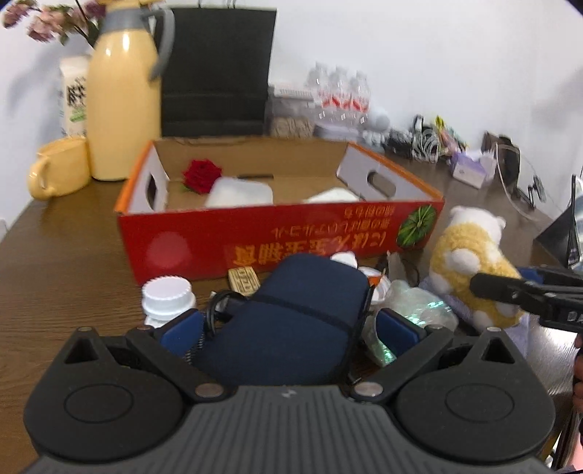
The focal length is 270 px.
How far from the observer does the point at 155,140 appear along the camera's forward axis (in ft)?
1.099

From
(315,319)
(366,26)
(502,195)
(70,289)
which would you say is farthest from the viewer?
(502,195)

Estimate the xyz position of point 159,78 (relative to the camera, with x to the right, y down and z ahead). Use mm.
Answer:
(-211, -267, 342)

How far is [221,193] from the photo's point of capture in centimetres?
24.5

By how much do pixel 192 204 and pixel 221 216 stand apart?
0.163 meters

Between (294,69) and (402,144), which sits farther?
(402,144)

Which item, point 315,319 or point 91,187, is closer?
point 315,319

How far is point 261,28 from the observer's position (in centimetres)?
42.9

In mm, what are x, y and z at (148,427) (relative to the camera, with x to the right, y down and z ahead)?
(-30, 38, 42)

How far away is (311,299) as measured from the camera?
158 mm

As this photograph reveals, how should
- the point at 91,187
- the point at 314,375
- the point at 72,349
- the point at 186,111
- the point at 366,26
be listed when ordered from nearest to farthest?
the point at 72,349
the point at 314,375
the point at 91,187
the point at 186,111
the point at 366,26

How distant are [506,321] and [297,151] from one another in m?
0.377

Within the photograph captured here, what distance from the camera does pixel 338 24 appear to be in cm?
55.7

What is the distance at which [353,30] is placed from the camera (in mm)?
576

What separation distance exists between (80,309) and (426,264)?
1.164ft

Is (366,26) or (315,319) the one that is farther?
(366,26)

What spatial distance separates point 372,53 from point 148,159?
0.706m

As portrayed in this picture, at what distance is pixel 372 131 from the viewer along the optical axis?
29.07 inches

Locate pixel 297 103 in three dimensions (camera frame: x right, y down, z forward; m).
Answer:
(0.017, -0.302, 0.534)

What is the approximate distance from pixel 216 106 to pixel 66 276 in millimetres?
446

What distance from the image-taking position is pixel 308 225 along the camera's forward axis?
22.5 cm

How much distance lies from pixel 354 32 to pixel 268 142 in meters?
0.519

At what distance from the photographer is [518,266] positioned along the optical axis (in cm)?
31.8
